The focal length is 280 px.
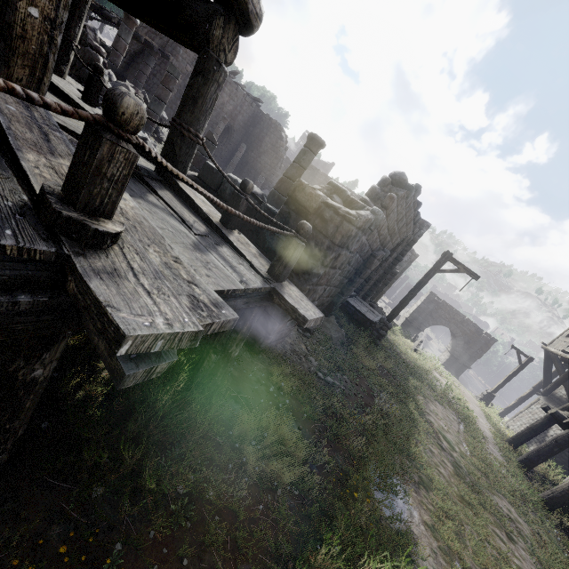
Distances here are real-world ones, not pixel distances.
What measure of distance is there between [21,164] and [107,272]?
0.94 metres

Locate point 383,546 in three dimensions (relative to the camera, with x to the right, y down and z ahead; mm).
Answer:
(1121, 2960, 3217)

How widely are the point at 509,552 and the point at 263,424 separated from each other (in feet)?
17.9

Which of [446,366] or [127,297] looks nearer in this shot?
[127,297]

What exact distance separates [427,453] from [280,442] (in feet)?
14.5

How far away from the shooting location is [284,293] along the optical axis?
3.40 m

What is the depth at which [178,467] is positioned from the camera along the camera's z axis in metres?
2.88

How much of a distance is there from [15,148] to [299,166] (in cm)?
768

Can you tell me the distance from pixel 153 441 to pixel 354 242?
4.52 m

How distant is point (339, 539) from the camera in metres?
3.19

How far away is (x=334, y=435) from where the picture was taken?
500 cm

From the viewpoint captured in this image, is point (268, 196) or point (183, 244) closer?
point (183, 244)

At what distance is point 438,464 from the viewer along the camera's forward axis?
6246 millimetres

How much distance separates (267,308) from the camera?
5.41 meters

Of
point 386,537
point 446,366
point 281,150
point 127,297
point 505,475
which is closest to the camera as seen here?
point 127,297

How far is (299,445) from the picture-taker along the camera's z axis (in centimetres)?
399

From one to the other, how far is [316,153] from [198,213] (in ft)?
19.3

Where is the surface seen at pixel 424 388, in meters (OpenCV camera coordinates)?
(5.39, 4.02, 10.96)

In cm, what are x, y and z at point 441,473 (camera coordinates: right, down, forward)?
(330, 397, 598)

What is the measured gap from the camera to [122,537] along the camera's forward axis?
7.05 ft

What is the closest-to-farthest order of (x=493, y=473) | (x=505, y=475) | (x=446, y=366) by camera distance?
(x=493, y=473) → (x=505, y=475) → (x=446, y=366)

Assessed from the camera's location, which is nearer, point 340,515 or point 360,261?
point 340,515

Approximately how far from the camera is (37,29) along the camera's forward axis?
2.35 metres
